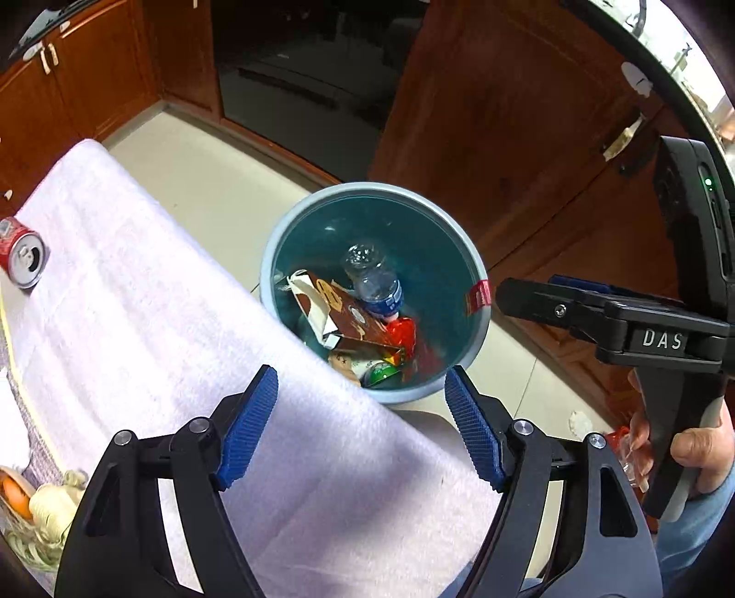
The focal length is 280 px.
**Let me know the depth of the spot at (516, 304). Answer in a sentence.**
The spot at (516, 304) has a depth from the camera of 12.5 cm.

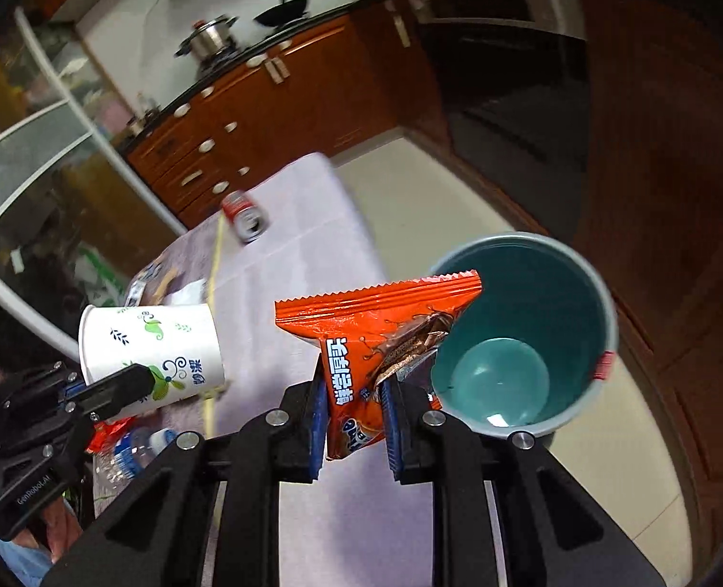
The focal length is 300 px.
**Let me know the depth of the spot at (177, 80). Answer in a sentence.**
The spot at (177, 80) has a depth from the camera of 114.5 cm.

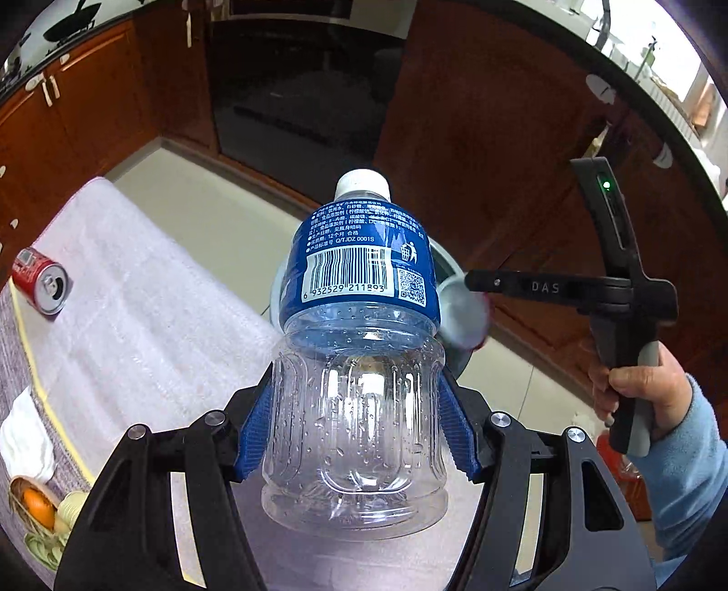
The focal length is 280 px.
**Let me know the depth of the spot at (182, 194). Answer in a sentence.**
The spot at (182, 194) has a depth from the camera of 88.0 cm.

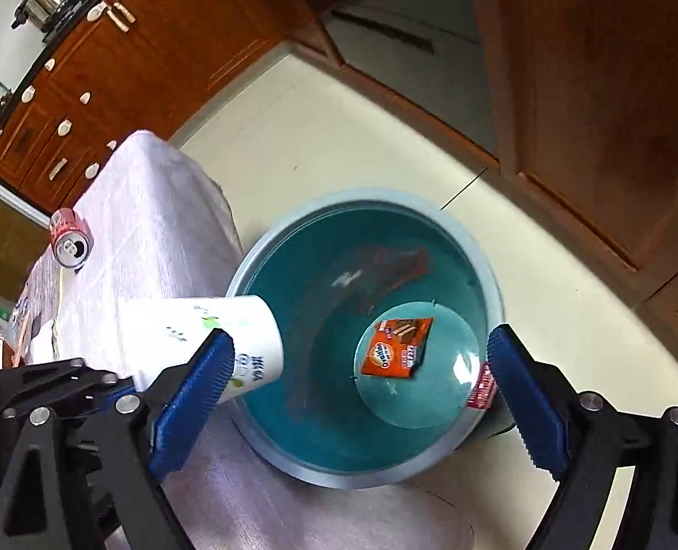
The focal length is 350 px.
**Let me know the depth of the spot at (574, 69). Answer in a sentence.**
The spot at (574, 69) has a depth from the camera of 25.5 cm.

